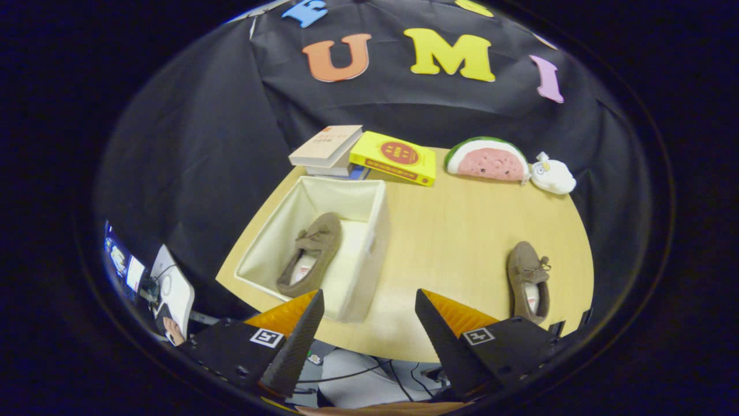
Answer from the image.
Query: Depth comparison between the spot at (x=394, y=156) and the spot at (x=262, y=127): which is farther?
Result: The spot at (x=262, y=127)
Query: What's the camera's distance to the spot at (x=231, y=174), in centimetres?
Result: Approximately 72 cm
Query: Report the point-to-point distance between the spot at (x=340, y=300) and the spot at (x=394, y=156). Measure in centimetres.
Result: Approximately 46 cm
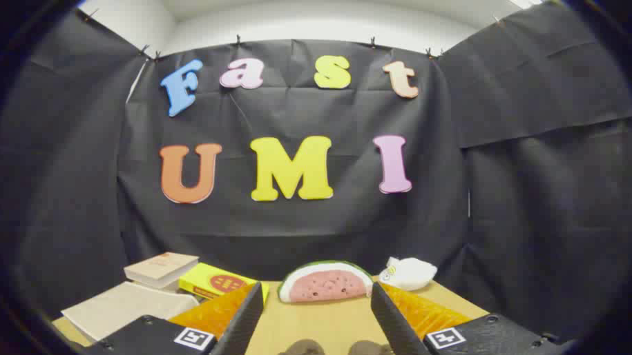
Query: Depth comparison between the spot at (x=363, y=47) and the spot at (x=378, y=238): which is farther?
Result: The spot at (x=363, y=47)
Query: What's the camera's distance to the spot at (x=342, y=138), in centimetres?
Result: Approximately 103 cm
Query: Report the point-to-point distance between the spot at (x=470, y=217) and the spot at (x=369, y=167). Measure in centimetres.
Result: Approximately 64 cm
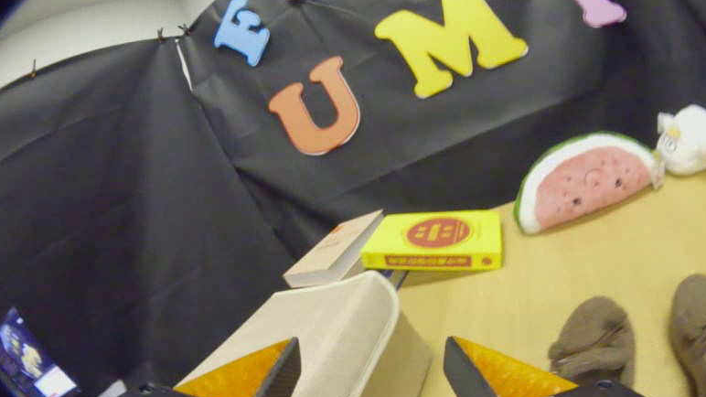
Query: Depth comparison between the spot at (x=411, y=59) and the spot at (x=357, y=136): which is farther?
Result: The spot at (x=357, y=136)
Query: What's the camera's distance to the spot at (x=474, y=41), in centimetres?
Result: Approximately 66 cm
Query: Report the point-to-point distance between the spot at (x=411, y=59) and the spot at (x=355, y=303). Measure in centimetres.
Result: Approximately 79 cm
